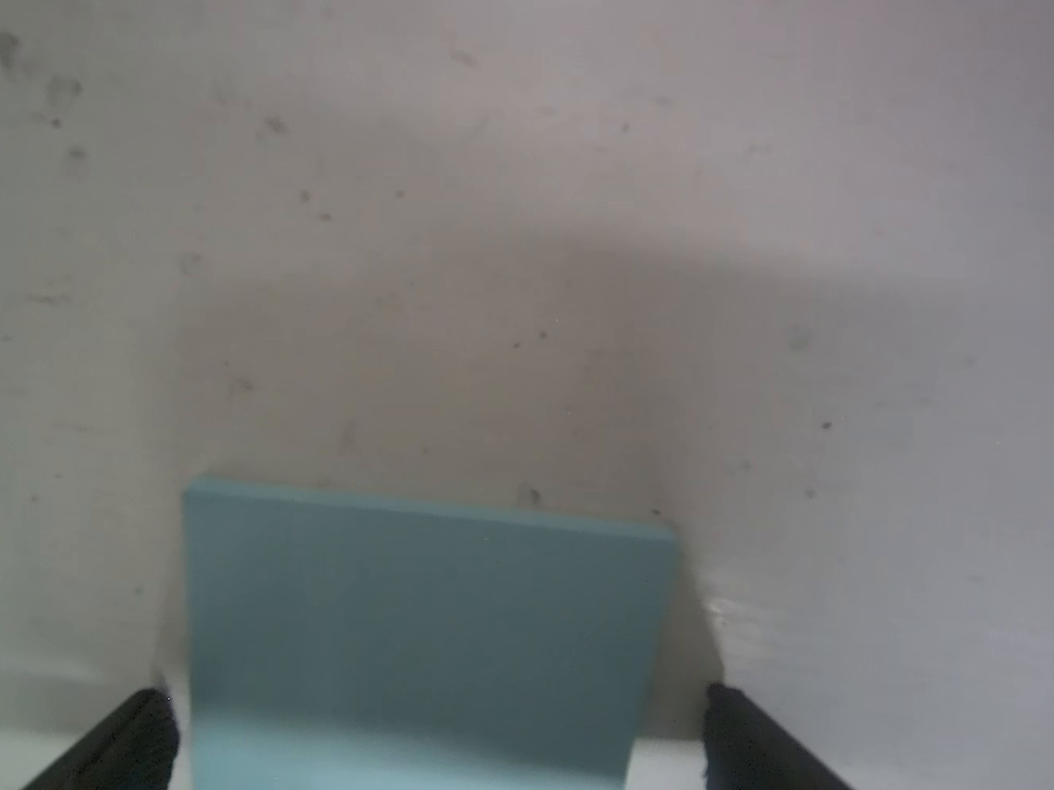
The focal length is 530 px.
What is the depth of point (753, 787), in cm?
8.4
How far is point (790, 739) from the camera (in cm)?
8.2
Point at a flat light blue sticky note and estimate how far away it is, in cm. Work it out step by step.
Pixel: (423, 605)
Opposite edges: (188, 678), (641, 726)
Size in the image = sqrt((641 - 188)^2 + (726 - 678)^2) = 456 px
Real size ≈ 7.6 cm
Depth = focal length * real size / size in the image = 530 * 7.6 / 456 = 8.8 cm
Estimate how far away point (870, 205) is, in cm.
6.9
